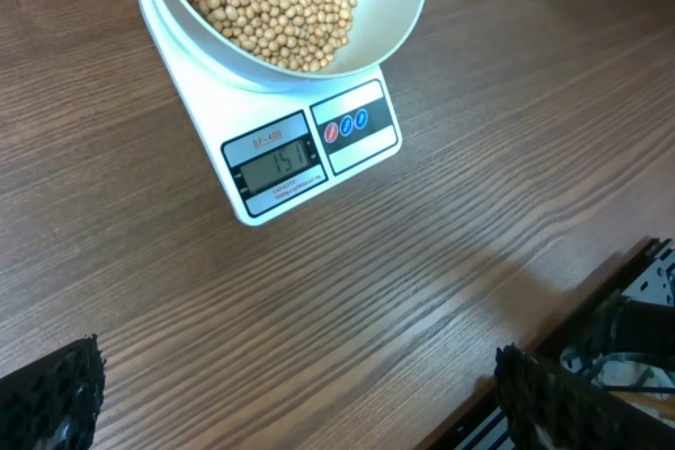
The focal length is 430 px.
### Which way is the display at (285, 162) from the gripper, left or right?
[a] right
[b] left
[b]

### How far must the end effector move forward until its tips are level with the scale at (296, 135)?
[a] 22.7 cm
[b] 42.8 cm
[a]

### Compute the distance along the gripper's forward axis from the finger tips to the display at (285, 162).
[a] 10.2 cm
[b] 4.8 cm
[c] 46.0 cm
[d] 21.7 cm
[d]

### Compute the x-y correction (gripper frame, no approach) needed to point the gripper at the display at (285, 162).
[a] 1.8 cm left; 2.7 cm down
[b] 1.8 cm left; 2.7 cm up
[a]

